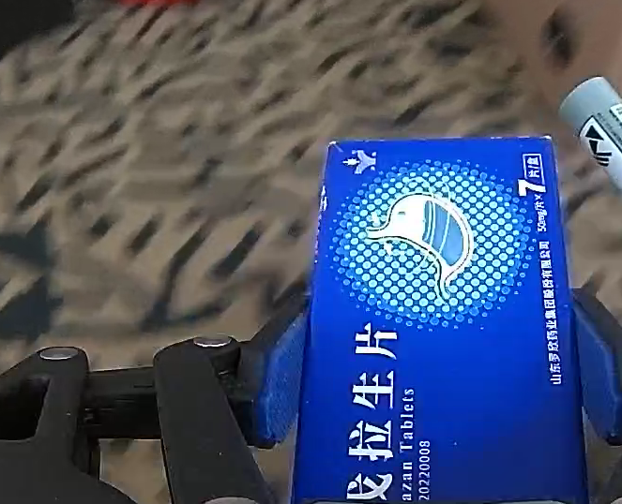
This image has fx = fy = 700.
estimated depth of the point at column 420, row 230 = 144 millimetres
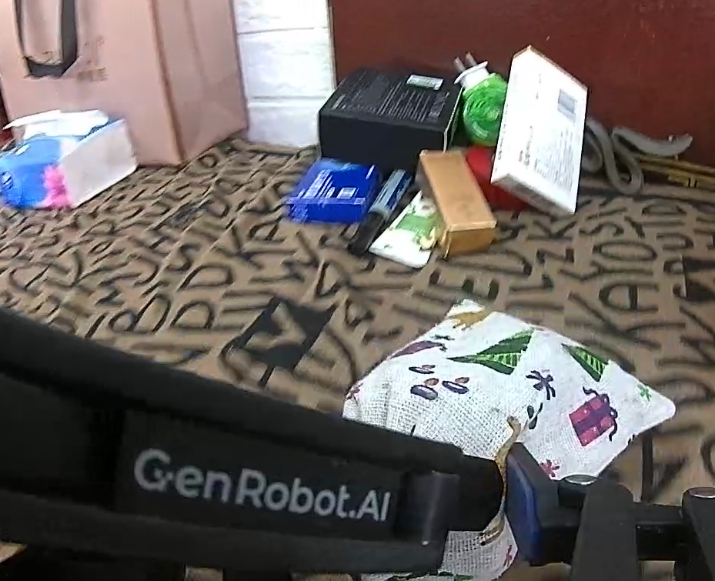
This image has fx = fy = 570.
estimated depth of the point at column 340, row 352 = 295 millimetres
